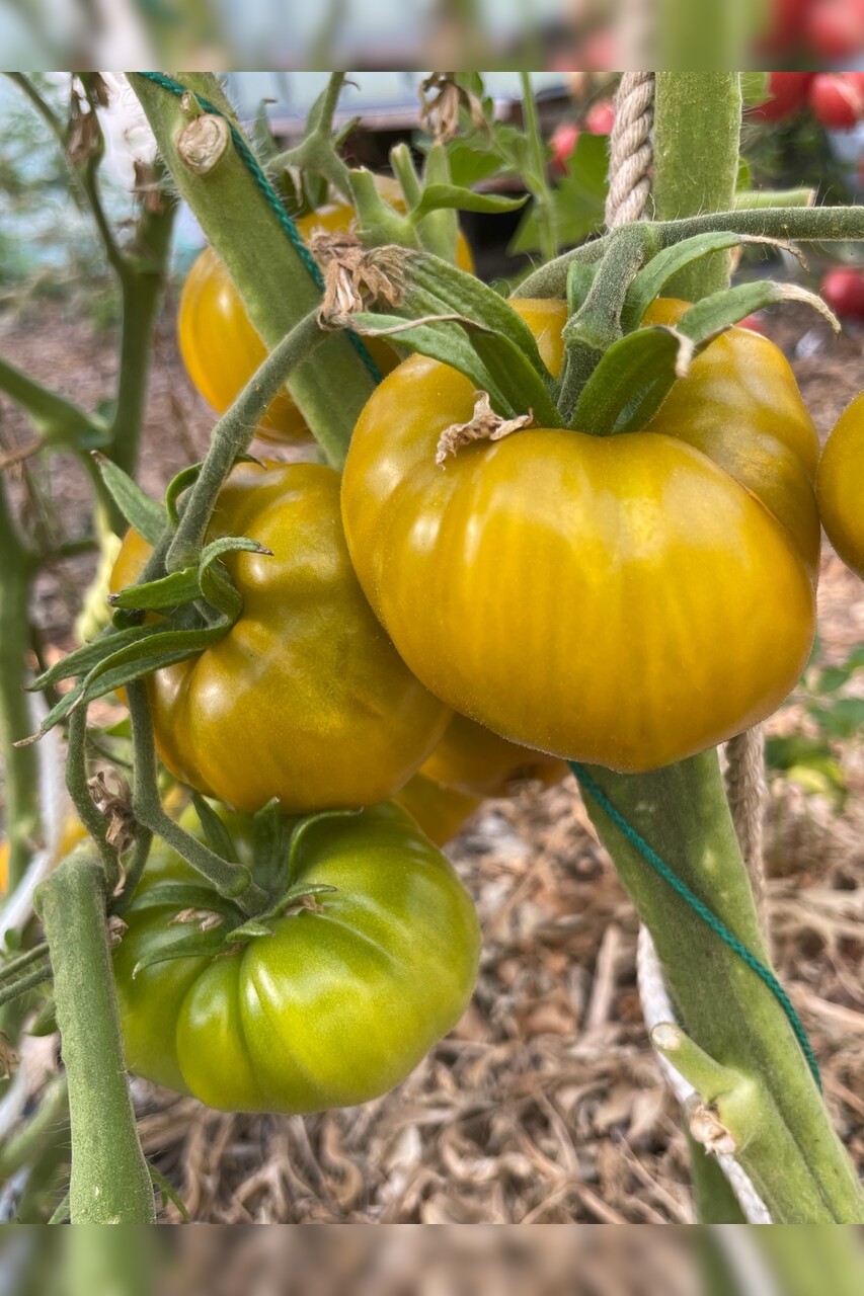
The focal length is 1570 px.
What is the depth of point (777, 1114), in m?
0.342
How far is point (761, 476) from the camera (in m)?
0.277
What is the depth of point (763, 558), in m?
0.265
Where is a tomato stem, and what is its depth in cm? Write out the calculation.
Location: (259, 262)
Endpoints: (135, 73), (350, 433)
Size in the image = sqrt((350 - 135)**2 + (433 - 73)**2) = 419 px
Physical size ~ 9.0 cm
Distance = focal length * physical size / size in the image = 1570 * 9.0 / 419 = 33.7 cm
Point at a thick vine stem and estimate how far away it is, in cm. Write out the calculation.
Location: (729, 989)
Endpoints: (647, 776), (818, 1222)
Size in the image = sqrt((818 - 647)**2 + (1222 - 776)**2) = 478 px
Physical size ~ 10.5 cm
Distance = focal length * physical size / size in the image = 1570 * 10.5 / 478 = 34.5 cm
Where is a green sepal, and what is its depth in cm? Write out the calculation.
Location: (472, 359)
Endpoints: (359, 313), (560, 421)
Size in the image = sqrt((560 - 359)**2 + (421 - 313)**2) = 228 px
Physical size ~ 4.0 cm
Distance = focal length * physical size / size in the image = 1570 * 4.0 / 228 = 27.5 cm
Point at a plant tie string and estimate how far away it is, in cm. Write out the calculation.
Location: (698, 908)
Endpoints: (571, 761), (820, 1090)
Size in the image = sqrt((820 - 571)**2 + (1090 - 761)**2) = 413 px
Physical size ~ 9.0 cm
Distance = focal length * physical size / size in the image = 1570 * 9.0 / 413 = 34.2 cm
